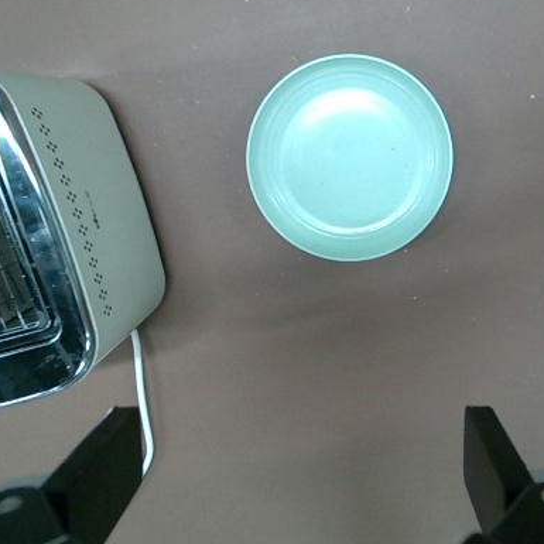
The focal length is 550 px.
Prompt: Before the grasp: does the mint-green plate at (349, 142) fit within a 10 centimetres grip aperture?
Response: Nope

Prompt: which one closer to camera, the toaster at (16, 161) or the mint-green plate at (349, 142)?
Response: Should be the toaster.

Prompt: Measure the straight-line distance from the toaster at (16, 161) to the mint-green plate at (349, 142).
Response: It's about 28.9 centimetres.

